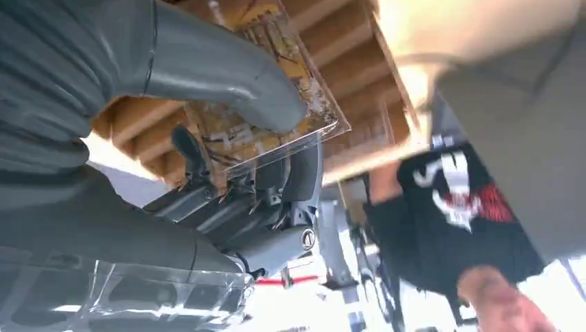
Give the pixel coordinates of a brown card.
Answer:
[240,141]

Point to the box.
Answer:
(345, 41)

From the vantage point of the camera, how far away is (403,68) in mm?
414
